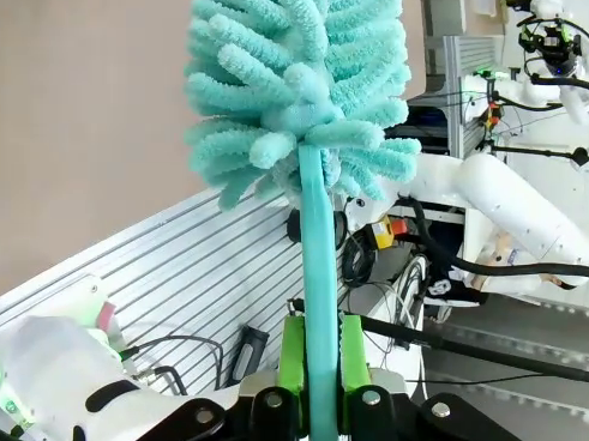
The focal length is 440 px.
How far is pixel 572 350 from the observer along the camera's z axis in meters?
3.053

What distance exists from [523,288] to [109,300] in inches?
91.79

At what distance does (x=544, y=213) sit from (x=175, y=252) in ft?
2.261

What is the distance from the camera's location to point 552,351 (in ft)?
10.130

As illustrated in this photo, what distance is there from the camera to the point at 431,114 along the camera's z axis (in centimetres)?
225.8

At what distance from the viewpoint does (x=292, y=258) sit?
92.2cm

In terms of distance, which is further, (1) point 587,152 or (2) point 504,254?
(2) point 504,254

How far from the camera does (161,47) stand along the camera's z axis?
16.56 inches

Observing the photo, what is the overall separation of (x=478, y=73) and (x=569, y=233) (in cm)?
155.9

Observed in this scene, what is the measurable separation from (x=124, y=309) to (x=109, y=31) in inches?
15.52

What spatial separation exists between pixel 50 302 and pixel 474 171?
2.524 feet

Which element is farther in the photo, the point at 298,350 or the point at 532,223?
the point at 532,223

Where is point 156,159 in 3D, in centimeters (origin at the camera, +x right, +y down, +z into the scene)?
(-14.6, -6.5, 44.3)

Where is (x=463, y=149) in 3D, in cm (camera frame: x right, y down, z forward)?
(82.4, -34.8, 199.2)

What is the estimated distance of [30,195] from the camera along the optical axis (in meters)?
0.333

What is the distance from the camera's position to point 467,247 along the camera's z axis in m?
2.164

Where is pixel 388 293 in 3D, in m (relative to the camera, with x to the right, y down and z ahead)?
(0.254, 0.195, 1.147)

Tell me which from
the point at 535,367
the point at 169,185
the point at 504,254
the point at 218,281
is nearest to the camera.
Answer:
the point at 169,185

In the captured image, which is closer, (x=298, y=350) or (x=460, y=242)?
(x=298, y=350)

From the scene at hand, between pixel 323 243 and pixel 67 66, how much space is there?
1.108 ft

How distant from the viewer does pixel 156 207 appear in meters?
0.452

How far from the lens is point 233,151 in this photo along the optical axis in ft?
0.397

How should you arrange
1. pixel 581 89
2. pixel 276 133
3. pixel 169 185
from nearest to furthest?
pixel 276 133
pixel 169 185
pixel 581 89
